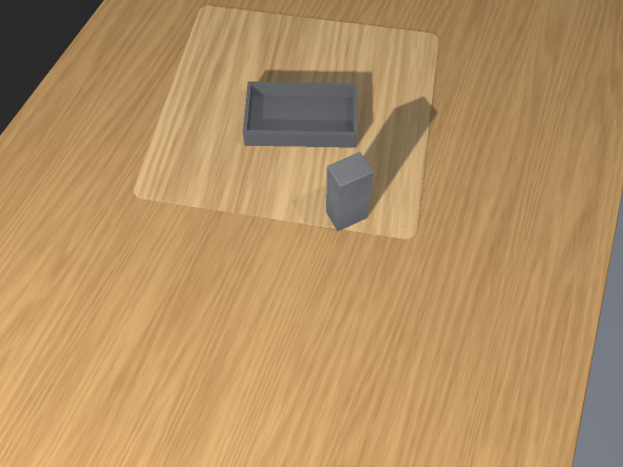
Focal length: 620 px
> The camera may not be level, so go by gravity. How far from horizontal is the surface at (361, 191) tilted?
90 degrees
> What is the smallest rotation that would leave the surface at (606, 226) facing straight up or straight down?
0 degrees
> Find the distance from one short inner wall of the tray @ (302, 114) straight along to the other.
0.135 m
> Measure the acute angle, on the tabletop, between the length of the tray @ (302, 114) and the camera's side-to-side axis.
2 degrees
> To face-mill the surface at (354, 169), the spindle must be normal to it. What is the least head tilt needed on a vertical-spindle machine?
0 degrees
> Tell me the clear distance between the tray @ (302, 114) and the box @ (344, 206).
0.078 m
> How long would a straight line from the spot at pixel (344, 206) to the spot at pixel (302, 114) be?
0.184 m
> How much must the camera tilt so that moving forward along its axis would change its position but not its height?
62 degrees
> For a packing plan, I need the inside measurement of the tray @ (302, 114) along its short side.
0.075 m
